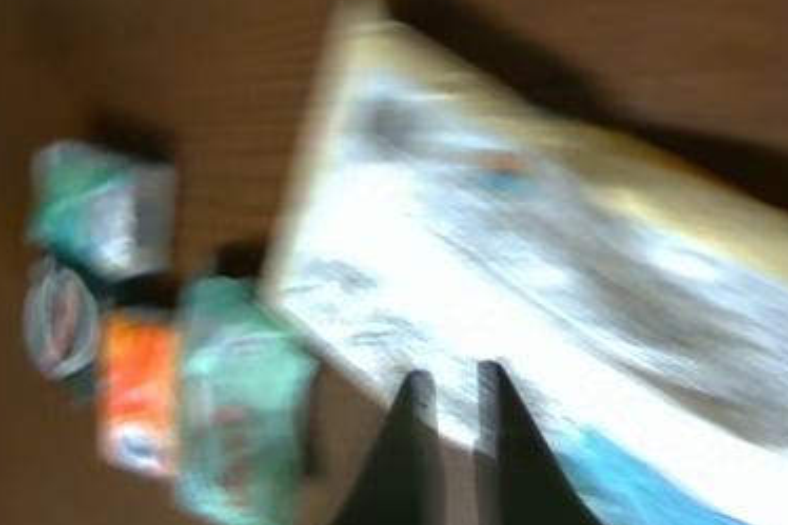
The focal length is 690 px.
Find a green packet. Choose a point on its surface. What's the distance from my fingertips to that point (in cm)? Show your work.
Where the fingertips would meet: pixel (437, 425), depth ≈ 9.5 cm
Green packet: pixel (245, 376), depth ≈ 28.1 cm
Ahead = object depth − fingertip depth = 28.1 − 9.5 = 18.6 cm
Right of the fingertips ≈ -7.9 cm
Down from the fingertips ≈ 4.8 cm
Straight-line distance = √(ahead² + right² + down²) = √(18.6² + (-7.9)² + 4.8²) = 20.8 cm
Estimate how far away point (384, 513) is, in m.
0.06
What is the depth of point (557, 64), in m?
0.24
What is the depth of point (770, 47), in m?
0.20
